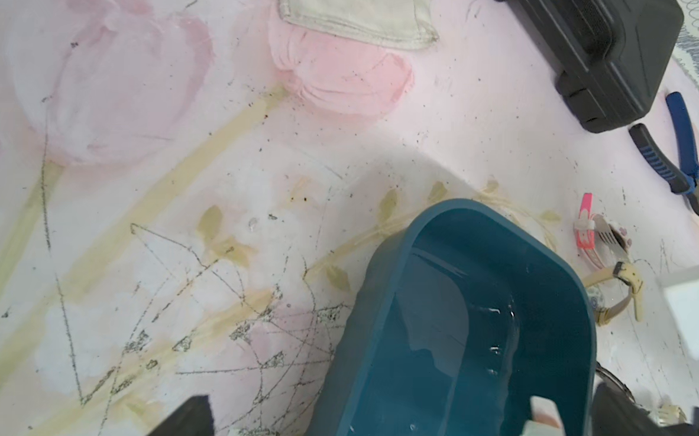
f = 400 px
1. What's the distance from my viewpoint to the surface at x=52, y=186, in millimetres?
211
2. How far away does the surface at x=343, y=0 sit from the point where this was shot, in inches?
11.0
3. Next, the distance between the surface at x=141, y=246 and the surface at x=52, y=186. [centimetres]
4.6
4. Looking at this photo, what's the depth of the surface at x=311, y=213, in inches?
10.1
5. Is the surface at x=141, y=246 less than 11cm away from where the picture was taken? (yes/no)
no
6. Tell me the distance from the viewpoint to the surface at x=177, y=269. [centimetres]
22.6
